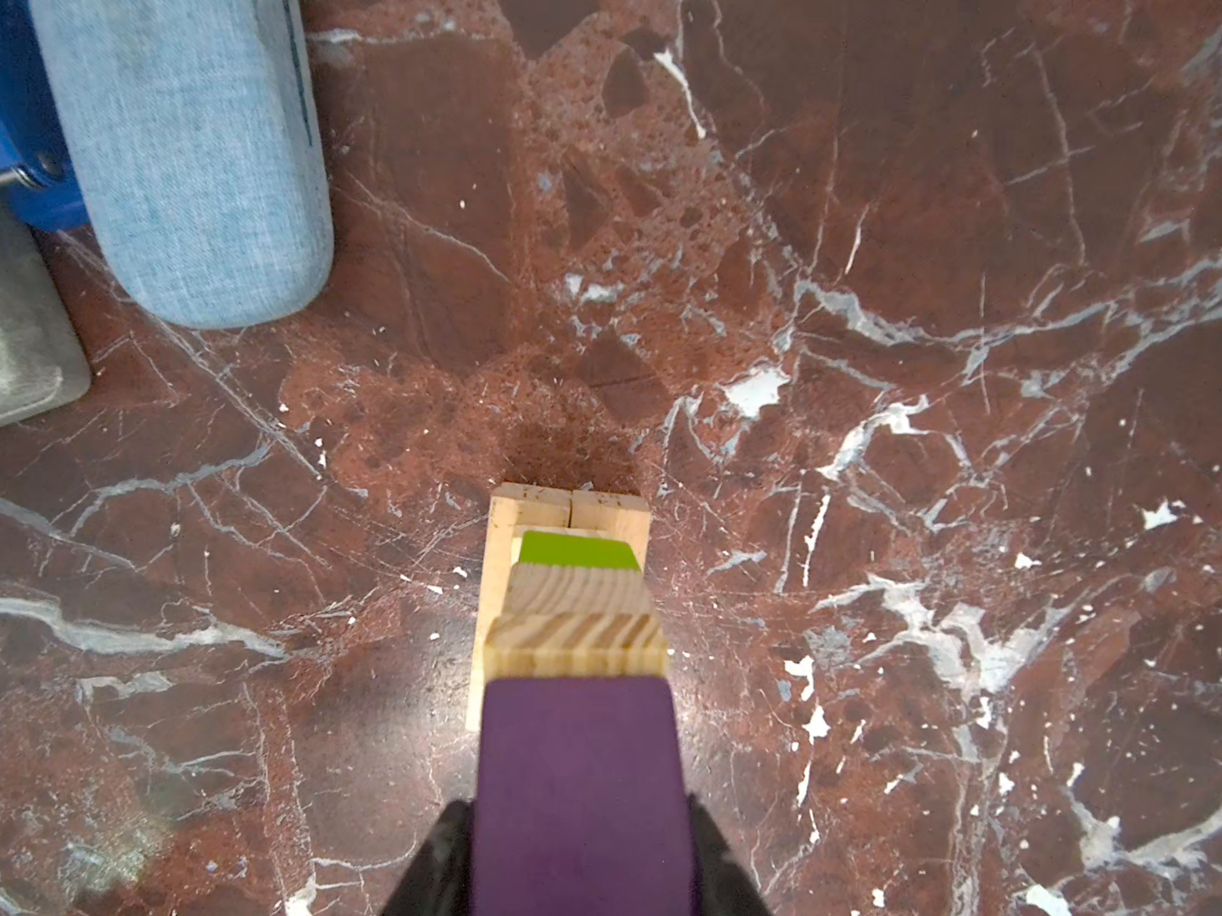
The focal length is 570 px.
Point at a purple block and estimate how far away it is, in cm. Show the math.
Pixel: (584, 893)
Edge pixels: (472, 839), (692, 839)
Apparent size = 692 - 472 = 220 px
Physical size ≈ 3.0 cm
Depth = focal length × physical size / apparent size = 570 × 3.0 / 220 = 7.8 cm
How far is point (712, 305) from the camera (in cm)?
19.1
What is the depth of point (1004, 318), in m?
0.193
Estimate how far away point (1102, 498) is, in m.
0.205
